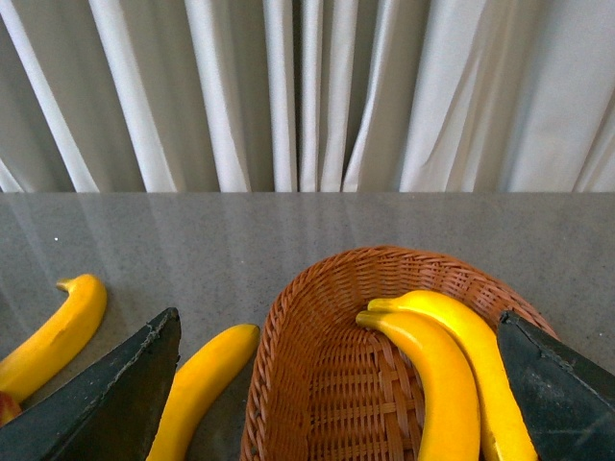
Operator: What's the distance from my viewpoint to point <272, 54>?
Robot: 21.2 inches
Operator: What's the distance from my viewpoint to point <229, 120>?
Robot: 23.6 inches
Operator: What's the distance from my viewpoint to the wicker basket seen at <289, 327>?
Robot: 13.2 inches
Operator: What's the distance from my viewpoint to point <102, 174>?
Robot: 27.1 inches
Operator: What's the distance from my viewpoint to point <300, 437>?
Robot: 11.3 inches
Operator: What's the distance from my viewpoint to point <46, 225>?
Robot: 23.2 inches
